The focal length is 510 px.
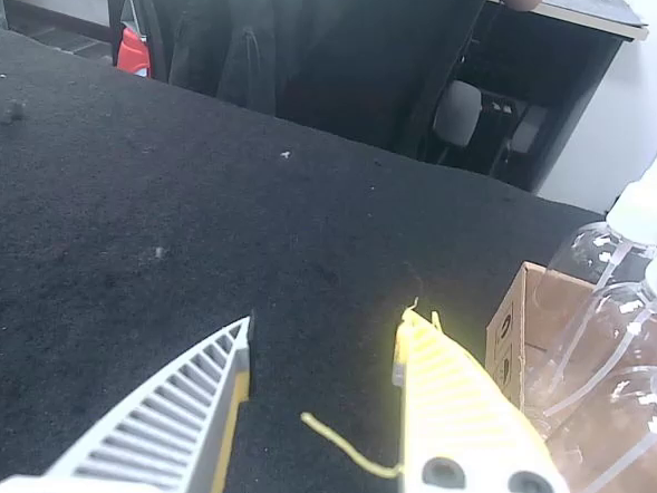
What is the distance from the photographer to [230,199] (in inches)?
14.32

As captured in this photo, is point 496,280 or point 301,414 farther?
point 496,280

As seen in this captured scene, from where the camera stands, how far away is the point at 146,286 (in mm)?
288

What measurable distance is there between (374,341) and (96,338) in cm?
14.7

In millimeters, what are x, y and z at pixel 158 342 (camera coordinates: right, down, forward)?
(-87, 50, 260)

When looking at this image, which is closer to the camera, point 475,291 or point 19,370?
point 19,370

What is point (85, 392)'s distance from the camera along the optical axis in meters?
0.23

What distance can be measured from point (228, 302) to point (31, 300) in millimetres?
103

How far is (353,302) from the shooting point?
307 millimetres

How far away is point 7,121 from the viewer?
15.38 inches

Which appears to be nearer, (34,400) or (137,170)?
(34,400)

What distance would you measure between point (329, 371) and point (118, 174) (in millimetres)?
216

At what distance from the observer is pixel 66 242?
302 millimetres

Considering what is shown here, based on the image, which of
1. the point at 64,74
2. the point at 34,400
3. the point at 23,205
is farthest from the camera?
the point at 64,74

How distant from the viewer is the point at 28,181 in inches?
13.38

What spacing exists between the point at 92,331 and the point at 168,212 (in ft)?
0.35

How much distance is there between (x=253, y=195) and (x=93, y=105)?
7.16 inches

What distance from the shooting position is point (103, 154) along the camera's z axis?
14.94 inches

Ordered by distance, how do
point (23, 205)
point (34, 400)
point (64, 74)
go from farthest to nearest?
1. point (64, 74)
2. point (23, 205)
3. point (34, 400)

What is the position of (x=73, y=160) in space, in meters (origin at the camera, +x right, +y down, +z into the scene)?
(-0.188, -0.064, 0.368)

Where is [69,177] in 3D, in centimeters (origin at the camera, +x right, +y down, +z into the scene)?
(-18.2, -4.8, 35.0)

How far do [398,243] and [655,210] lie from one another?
0.19m

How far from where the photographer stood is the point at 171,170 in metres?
0.38
